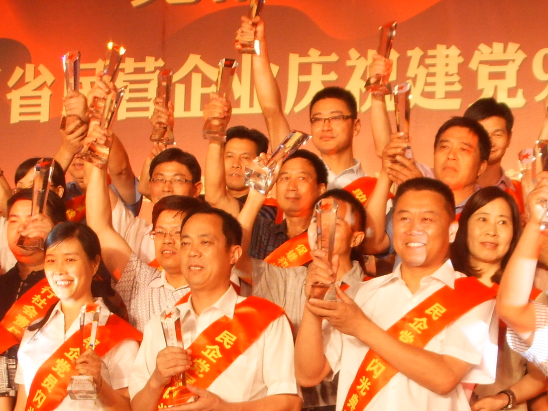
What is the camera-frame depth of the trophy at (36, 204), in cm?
420.0
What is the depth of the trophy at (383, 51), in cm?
475.0
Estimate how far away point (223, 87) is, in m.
4.366
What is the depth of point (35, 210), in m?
4.164
